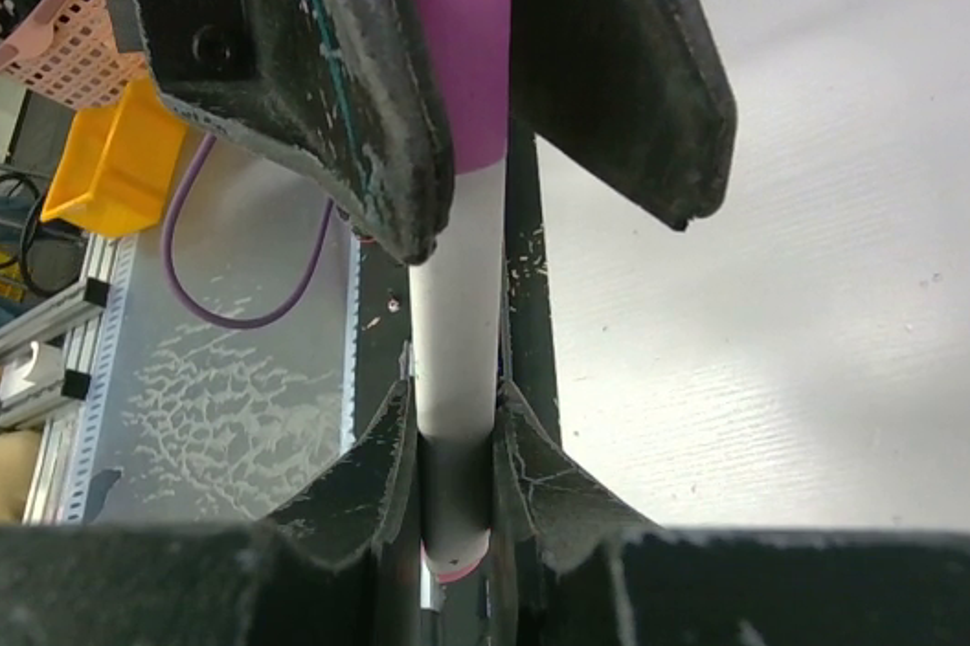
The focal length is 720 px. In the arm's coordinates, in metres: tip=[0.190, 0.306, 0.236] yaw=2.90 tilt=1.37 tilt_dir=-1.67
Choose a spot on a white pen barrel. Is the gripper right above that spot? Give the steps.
White pen barrel: pixel (449, 378)
Spot straight below the gripper: (756, 523)
Offset right in the picture: about 0.025 m (measured parallel to the ground, though from here the point appears left of the landing spot)
Offset up in the picture: about -0.013 m (measured parallel to the ground, though from here the point appears above the landing spot)
Picture right, in the arm's axes = (cos(yaw), sin(yaw)) = (cos(2.90), sin(2.90)) = (-0.971, 0.239)
Picture up, in the arm's axes = (-sin(yaw), cos(yaw)) = (-0.239, -0.971)
Move = offset right * picture right + offset up * picture up = 0.025 * (-0.971, 0.239) + (-0.013) * (-0.239, -0.971) = (-0.021, 0.019) m
New position = tip + move = (0.190, 0.306) + (-0.021, 0.019) = (0.169, 0.325) m
Length of the move = sqrt((-0.021)^2 + 0.019^2) = 0.028 m
Lined up (within 0.02 m)? 0.028 >= 0.02, so no
